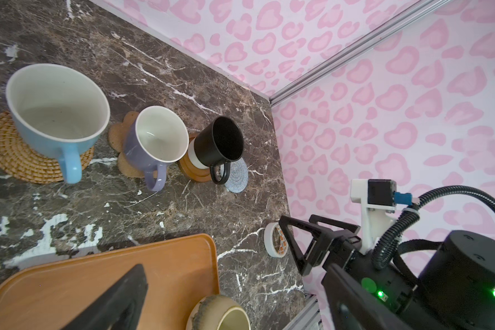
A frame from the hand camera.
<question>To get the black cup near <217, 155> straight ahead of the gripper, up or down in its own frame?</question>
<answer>Down</answer>
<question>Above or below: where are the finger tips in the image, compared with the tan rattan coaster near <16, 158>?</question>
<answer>Below</answer>
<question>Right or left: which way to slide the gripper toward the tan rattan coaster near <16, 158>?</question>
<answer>Left</answer>
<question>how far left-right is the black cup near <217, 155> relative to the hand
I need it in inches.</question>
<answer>1.1 in left</answer>
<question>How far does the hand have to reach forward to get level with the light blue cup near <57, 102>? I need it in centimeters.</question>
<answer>20.3 cm</answer>
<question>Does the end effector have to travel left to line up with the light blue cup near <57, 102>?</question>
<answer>Yes</answer>
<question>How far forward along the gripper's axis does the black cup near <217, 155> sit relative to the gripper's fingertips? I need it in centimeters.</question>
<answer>26.7 cm</answer>
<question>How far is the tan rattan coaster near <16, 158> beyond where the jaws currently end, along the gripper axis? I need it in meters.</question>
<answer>0.162 m</answer>
